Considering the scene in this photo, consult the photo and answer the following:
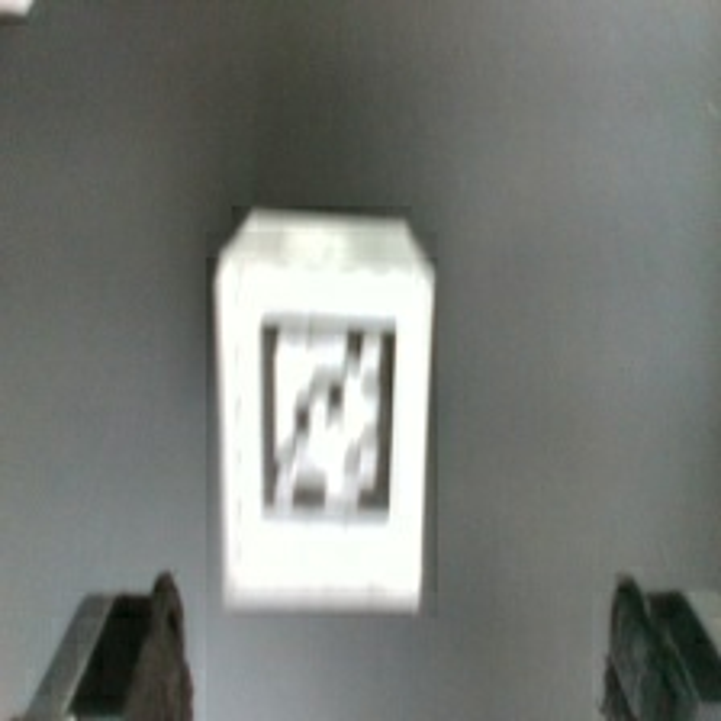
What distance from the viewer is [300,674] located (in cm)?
12.0

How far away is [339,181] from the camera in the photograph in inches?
4.13

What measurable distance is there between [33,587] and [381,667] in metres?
0.079

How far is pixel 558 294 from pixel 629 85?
0.028 m

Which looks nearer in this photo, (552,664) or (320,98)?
(320,98)

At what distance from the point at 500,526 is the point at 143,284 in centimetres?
8.4

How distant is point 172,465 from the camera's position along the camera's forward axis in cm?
11.2

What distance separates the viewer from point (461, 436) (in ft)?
0.376

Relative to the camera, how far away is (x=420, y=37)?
0.334 ft

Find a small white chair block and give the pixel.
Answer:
[323,413]

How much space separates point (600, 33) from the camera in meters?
0.104

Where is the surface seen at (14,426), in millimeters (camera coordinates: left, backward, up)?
(75, -108, -9)

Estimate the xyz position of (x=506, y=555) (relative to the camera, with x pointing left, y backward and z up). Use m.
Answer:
(-0.033, -0.119, -0.026)

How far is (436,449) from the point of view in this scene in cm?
11.5

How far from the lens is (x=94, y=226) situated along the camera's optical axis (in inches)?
4.07

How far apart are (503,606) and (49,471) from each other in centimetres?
10.3
